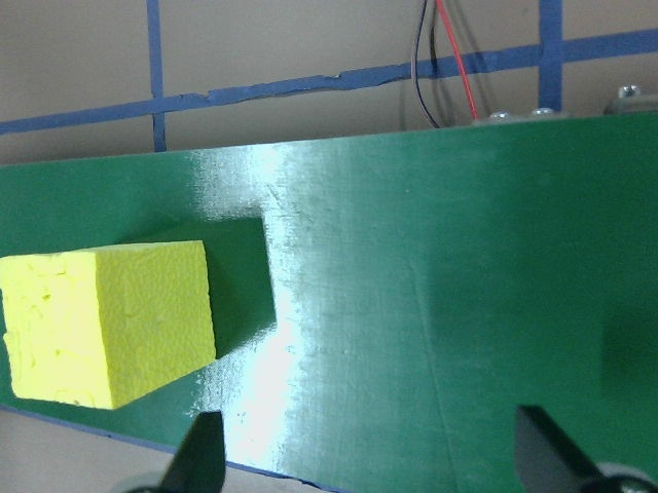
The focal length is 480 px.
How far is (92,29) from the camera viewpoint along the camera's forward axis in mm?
332

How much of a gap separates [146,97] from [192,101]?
3.9 cm

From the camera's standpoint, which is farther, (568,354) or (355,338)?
(355,338)

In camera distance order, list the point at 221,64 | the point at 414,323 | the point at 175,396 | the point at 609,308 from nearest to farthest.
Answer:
1. the point at 609,308
2. the point at 414,323
3. the point at 175,396
4. the point at 221,64

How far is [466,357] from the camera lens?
181mm

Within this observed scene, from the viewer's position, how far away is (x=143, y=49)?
31.6 cm

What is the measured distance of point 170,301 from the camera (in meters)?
0.20

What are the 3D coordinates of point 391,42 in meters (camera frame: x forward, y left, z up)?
(0.251, -0.031, 0.107)

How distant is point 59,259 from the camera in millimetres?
175

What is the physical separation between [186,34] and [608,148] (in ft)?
0.84

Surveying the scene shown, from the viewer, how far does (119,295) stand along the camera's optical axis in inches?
7.04

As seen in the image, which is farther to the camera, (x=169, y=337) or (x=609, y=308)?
(x=169, y=337)

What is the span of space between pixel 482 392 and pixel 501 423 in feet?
0.04

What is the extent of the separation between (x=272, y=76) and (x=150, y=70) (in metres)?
0.09

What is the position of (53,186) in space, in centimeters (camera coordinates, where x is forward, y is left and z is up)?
(25.9, 15.3, 3.3)

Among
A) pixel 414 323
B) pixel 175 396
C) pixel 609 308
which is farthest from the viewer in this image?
pixel 175 396

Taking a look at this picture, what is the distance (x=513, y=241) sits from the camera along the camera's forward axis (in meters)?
0.17

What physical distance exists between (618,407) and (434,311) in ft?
0.23

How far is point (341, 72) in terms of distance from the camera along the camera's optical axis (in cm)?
26.3

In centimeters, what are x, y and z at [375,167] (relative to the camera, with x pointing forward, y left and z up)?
(18.8, -1.7, 3.1)

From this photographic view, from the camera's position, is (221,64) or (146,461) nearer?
(221,64)

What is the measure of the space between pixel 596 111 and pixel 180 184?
0.20 metres

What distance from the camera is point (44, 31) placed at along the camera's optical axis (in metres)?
0.35
